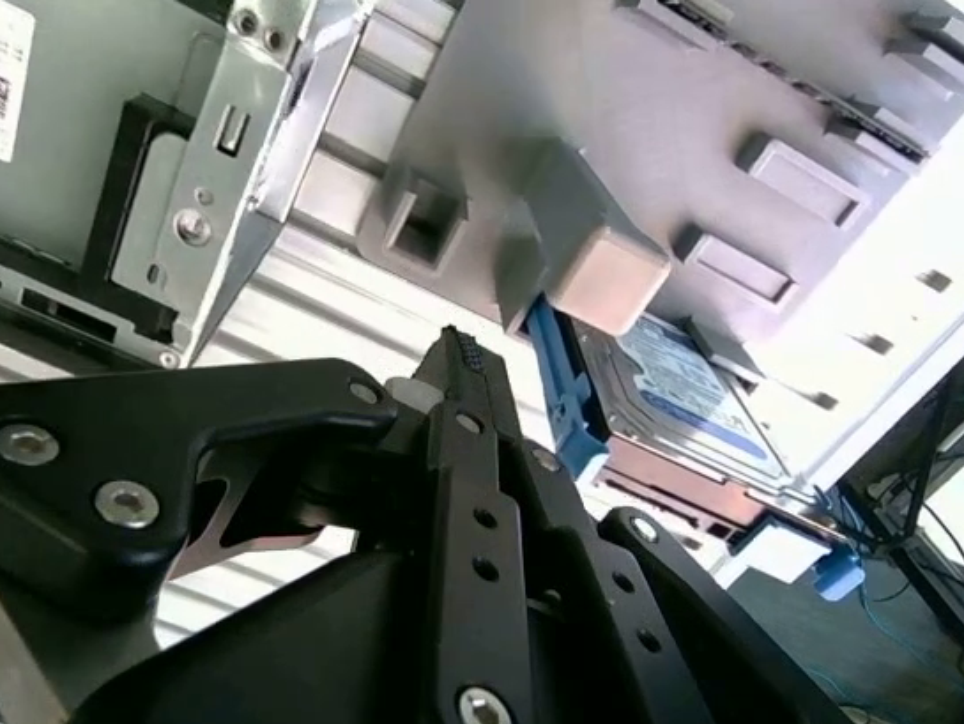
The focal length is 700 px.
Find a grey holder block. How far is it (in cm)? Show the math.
Pixel: (805, 181)
Opposite edges: (747, 145), (858, 215)
Apparent span = √((858 - 747)² + (215 - 145)²) = 131 px
Actual span ≈ 6.1 cm
Depth = focal length × actual span / apparent span = 700 × 6.1 / 131 = 32.6 cm
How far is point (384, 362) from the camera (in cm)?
38.7
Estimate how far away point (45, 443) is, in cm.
7.6
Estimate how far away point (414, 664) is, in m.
0.069
